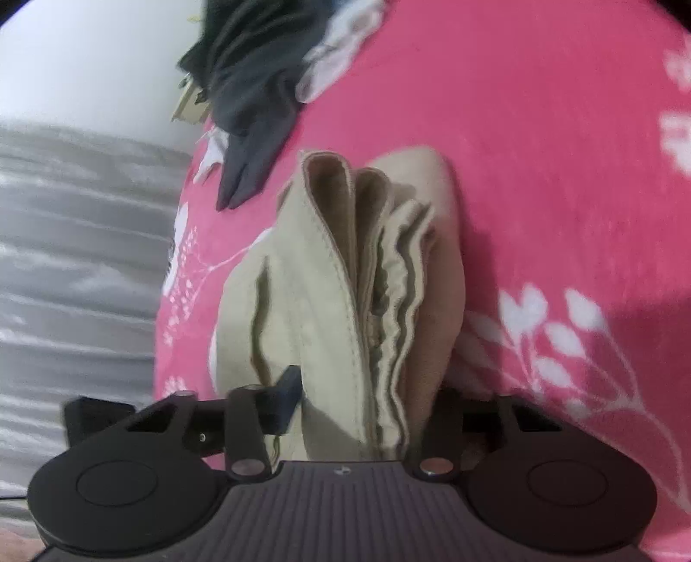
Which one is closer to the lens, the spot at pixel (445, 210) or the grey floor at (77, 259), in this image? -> the spot at pixel (445, 210)
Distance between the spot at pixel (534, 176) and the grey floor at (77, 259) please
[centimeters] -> 152.6 cm
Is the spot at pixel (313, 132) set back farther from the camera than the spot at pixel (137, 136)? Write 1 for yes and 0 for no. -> 0
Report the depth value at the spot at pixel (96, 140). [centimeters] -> 106.4 cm
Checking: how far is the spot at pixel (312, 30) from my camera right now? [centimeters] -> 25.2 cm
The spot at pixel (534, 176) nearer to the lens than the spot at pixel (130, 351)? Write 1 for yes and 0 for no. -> 1
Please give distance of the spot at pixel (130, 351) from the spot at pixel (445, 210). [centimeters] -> 147.3 cm
